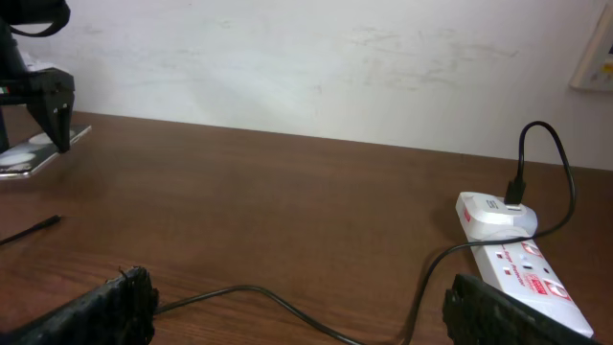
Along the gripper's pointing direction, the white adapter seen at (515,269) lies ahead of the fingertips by 0.163m.
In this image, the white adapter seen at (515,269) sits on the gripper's right.
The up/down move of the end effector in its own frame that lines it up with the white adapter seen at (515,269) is 0.141m down.
